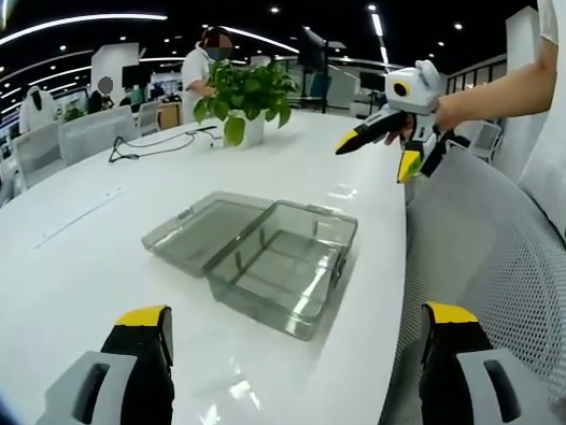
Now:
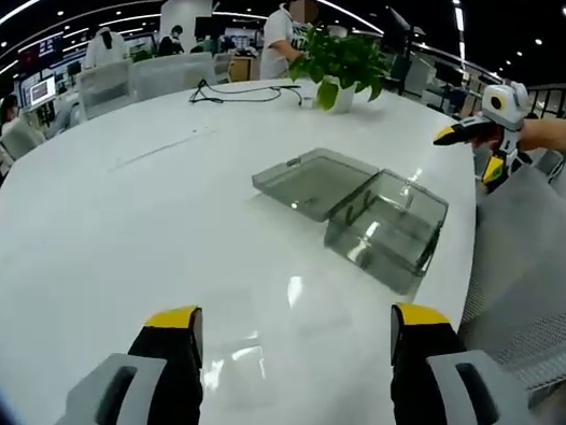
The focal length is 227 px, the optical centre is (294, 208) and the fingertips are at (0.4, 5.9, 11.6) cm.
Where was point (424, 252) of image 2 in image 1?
[330, 285]
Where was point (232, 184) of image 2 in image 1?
[132, 249]
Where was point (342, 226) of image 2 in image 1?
[227, 277]
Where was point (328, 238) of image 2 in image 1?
[217, 292]
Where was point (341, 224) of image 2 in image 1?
[223, 276]
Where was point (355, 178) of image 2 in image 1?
[249, 216]
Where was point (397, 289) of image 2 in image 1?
[301, 336]
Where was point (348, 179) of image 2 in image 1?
[242, 219]
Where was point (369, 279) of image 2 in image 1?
[266, 330]
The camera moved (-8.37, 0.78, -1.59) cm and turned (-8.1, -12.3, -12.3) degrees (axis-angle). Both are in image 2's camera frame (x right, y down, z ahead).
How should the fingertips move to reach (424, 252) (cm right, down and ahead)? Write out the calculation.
In image 1: (330, 285)
Lens distortion: too large to triangulate
Depth ≈ 23.7 cm
Right of the camera ≈ 15.7 cm
Down from the camera ≈ 5.2 cm
From the fingertips = (right, down, depth) − fingertips = (15.7, 5.2, 23.7) − (0.4, 5.9, 11.6) = (15.3, -0.7, 12.1) cm
If I closed now, would that point be between the fingertips? no
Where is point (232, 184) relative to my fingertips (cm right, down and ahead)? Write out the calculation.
In image 1: (132, 249)
Lens distortion: too large to triangulate
Depth ≈ 32.8 cm
Right of the camera ≈ -9.1 cm
Down from the camera ≈ -3.6 cm
From the fingertips = (right, down, depth) − fingertips = (-9.1, -3.6, 32.8) − (0.4, 5.9, 11.6) = (-9.5, -9.5, 21.2) cm
If I closed now, would that point be between the fingertips? no
